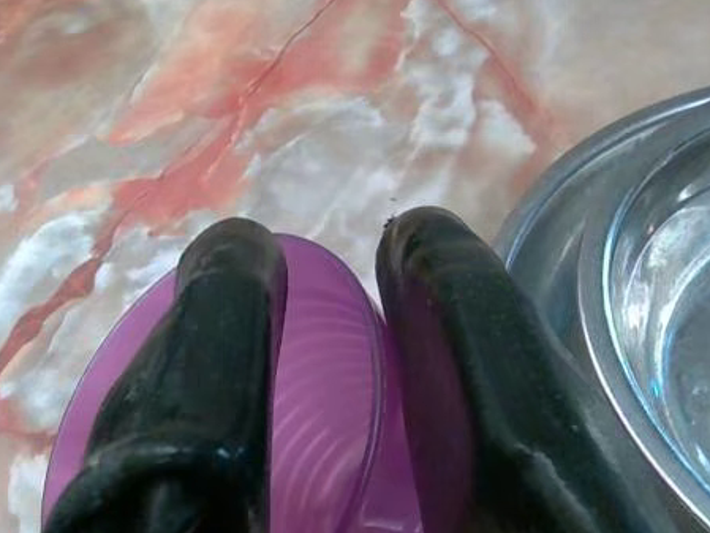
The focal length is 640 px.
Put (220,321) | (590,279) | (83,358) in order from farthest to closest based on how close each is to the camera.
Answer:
(83,358)
(590,279)
(220,321)

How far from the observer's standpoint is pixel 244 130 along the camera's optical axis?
0.957 feet

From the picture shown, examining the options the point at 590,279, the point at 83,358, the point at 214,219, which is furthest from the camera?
the point at 214,219

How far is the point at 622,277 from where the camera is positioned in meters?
0.153

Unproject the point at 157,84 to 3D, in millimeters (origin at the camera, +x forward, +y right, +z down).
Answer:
(332, -103, -94)

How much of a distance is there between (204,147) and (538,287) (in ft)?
0.592

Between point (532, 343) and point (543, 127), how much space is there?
20.9 centimetres

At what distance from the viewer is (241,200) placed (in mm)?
261

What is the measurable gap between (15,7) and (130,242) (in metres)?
0.278

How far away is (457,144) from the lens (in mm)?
260

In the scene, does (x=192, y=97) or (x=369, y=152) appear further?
(x=192, y=97)

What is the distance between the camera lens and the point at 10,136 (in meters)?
0.326

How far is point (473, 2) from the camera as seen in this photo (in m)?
0.328

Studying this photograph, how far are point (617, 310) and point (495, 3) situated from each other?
22.7 cm

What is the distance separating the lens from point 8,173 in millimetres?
305

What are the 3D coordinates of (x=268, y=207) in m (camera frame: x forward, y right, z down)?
(0.255, -0.035, -0.023)

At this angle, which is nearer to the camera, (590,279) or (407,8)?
(590,279)

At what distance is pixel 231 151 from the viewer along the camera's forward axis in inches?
11.18

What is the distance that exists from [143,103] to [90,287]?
118 mm

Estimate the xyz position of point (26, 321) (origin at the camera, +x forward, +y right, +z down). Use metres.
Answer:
(0.239, -0.128, 0.021)

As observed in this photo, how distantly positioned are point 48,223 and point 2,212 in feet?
0.098

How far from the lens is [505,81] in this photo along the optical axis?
0.927ft
